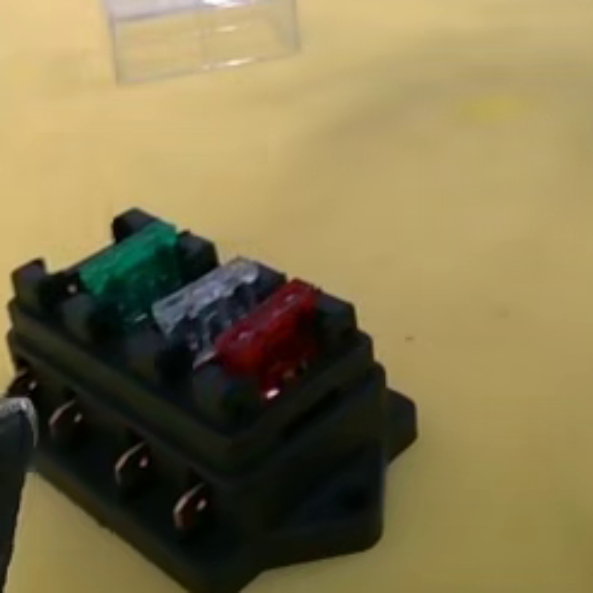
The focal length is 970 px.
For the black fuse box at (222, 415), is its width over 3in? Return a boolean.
False
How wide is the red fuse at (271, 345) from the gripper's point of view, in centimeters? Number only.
1.2
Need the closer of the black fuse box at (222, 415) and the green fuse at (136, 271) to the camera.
black fuse box
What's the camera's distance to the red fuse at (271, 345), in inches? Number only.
5.7
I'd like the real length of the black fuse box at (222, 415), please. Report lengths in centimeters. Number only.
7.2
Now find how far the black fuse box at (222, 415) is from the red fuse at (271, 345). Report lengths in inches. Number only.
0.5
